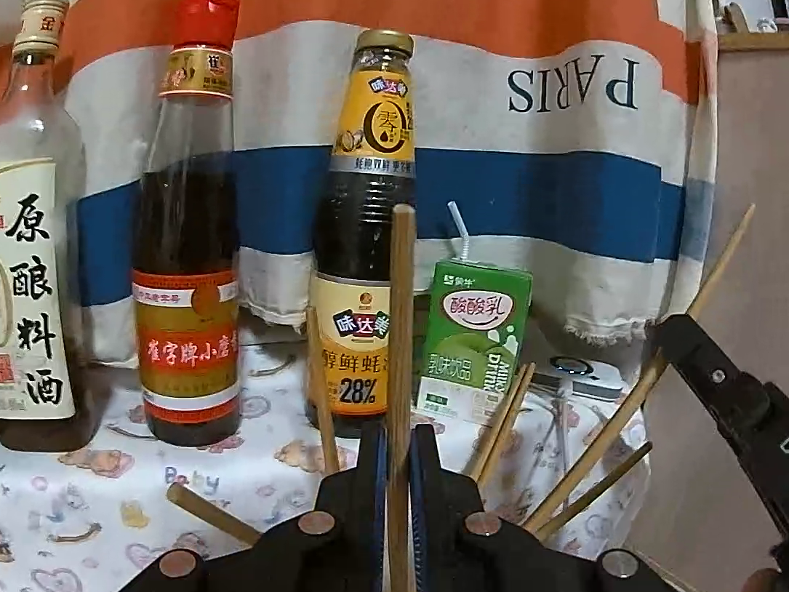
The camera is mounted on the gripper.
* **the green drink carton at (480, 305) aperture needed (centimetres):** 6.3
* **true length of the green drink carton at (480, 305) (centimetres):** 10.9
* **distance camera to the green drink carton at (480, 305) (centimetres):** 28.9
